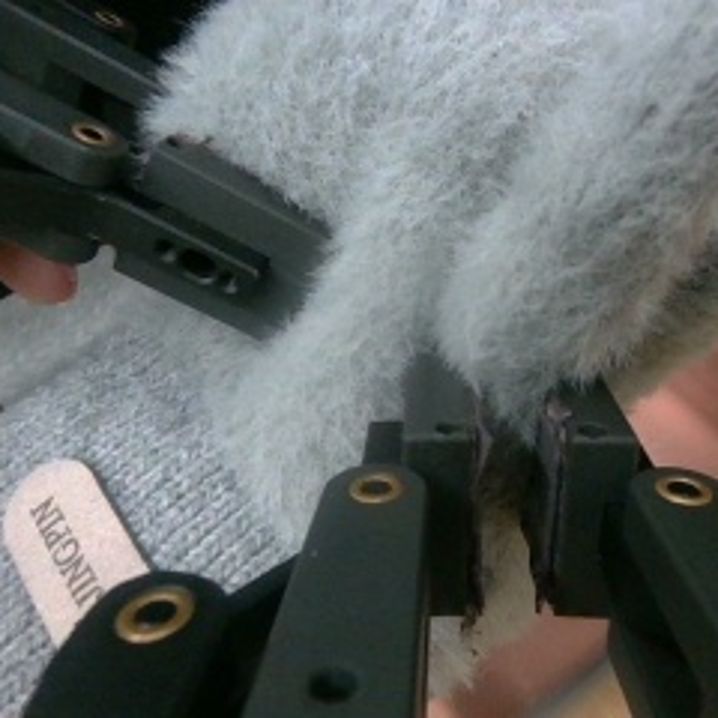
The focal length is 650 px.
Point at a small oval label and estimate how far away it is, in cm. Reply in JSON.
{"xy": [70, 545], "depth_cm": 28.6}
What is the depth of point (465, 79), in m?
0.088
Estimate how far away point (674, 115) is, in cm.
7.6
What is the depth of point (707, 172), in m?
0.077
